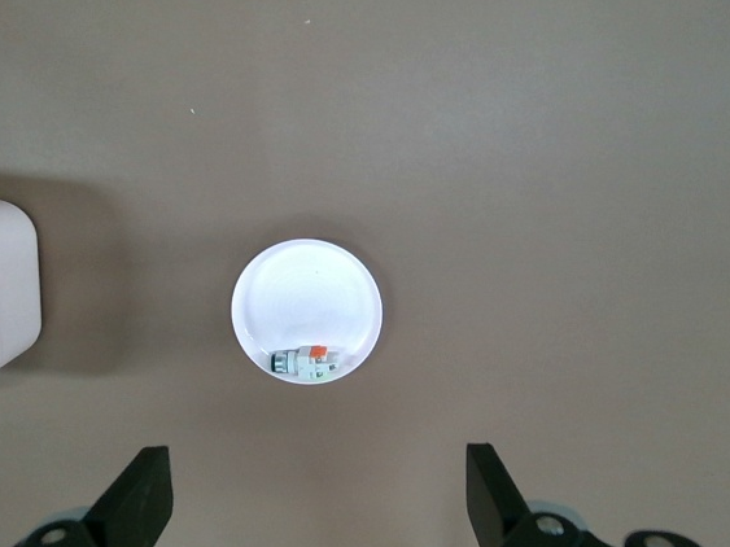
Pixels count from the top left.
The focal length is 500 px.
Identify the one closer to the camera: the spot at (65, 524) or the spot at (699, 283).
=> The spot at (65, 524)
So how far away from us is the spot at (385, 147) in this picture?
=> 589 mm
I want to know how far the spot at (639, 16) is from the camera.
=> 557 mm
